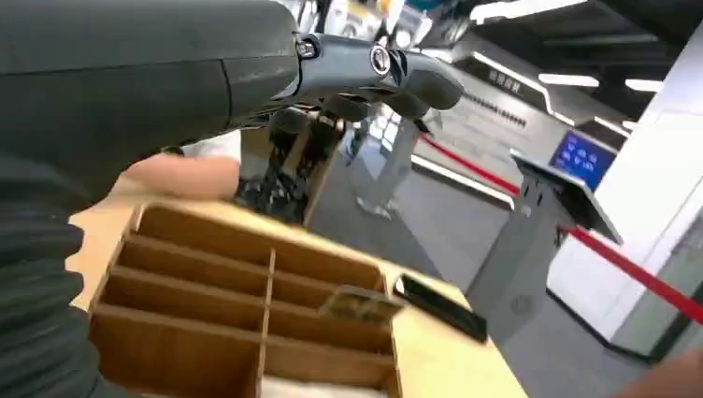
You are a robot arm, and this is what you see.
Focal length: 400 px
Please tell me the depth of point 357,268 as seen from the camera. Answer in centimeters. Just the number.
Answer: 31.6
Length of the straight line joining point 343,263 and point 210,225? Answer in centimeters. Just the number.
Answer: 10.3
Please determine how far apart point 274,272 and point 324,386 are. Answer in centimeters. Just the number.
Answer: 8.5
